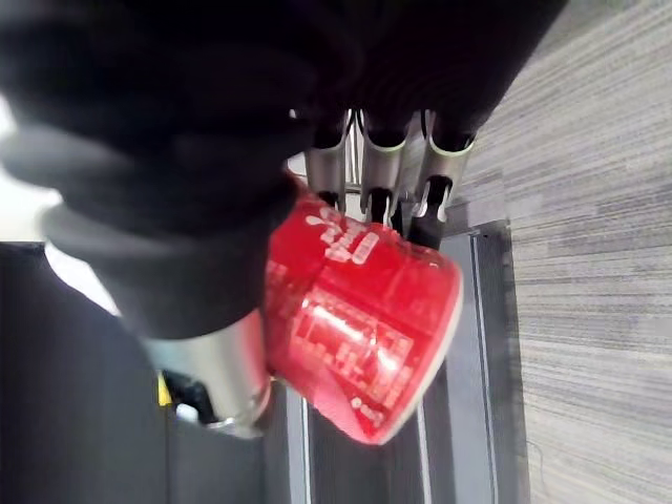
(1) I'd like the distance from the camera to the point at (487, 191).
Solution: Roughly 76.4 cm.
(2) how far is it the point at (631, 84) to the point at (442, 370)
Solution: My estimate is 63.7 cm.
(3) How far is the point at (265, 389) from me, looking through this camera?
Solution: 8.8 cm or so.
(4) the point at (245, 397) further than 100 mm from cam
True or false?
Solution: False
